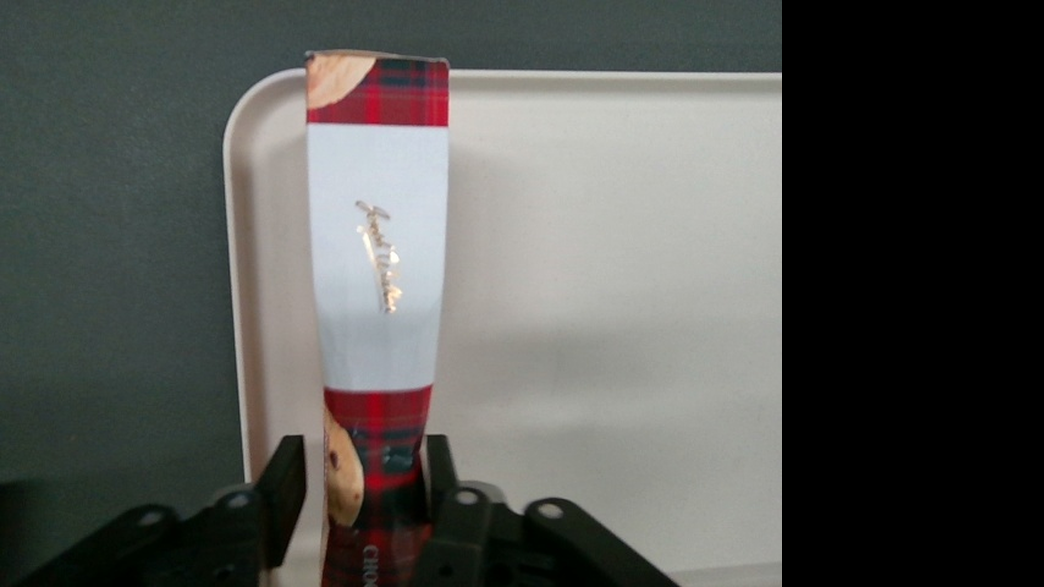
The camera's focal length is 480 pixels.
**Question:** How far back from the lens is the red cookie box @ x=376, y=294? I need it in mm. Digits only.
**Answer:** 130

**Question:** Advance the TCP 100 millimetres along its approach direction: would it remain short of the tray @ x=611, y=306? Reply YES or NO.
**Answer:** NO.

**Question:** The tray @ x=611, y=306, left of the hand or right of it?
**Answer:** right

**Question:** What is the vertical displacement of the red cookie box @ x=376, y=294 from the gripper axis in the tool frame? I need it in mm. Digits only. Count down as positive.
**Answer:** -59

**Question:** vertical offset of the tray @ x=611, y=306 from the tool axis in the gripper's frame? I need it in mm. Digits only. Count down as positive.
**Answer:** -36

